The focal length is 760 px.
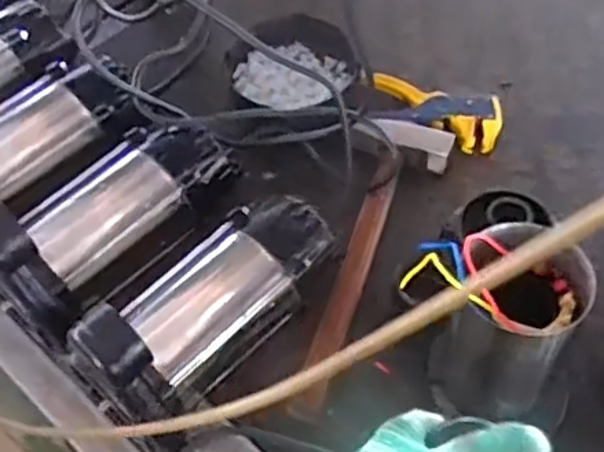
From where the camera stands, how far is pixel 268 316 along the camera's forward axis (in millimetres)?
645

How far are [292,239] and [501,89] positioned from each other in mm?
343

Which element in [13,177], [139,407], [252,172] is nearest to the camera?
[139,407]

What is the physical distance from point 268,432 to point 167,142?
0.911 feet

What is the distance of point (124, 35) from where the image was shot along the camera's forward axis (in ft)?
2.987

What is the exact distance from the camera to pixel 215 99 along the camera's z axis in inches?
31.91

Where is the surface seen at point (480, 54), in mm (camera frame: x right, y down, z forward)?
(204, -196, 868)

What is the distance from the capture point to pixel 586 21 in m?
0.872

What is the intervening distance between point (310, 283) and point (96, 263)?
0.187m

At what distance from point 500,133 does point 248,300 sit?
1.098 ft

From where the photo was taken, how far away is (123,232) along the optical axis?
2.209 ft

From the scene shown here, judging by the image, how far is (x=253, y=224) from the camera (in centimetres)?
65.6

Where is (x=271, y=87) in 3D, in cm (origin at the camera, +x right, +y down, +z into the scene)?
(-3.2, -15.0, 82.9)

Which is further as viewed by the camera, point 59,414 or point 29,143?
point 29,143

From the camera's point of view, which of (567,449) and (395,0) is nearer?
(567,449)

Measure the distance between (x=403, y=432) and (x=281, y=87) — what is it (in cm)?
52.1

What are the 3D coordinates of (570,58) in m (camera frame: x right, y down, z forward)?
(0.301, -0.188, 0.852)

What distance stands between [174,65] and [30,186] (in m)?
0.216

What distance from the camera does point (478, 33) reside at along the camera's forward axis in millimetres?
879

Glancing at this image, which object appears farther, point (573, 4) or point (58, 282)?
point (573, 4)

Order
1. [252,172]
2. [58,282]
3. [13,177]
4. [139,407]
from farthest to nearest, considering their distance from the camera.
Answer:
[252,172] > [13,177] > [58,282] > [139,407]

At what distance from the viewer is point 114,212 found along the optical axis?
680 millimetres

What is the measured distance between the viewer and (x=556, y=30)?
2.821 ft
